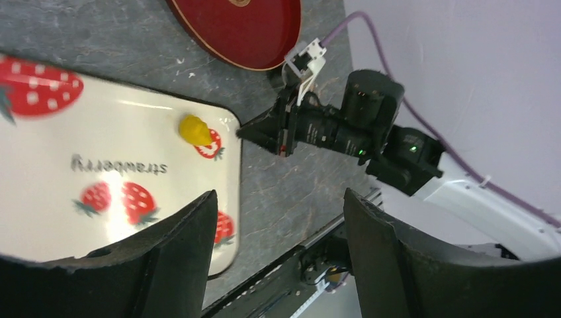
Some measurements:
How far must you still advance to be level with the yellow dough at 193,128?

21.4 centimeters

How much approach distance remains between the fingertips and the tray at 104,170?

12.7 centimeters

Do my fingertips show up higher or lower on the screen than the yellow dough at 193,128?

lower

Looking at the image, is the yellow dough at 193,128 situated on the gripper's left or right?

left

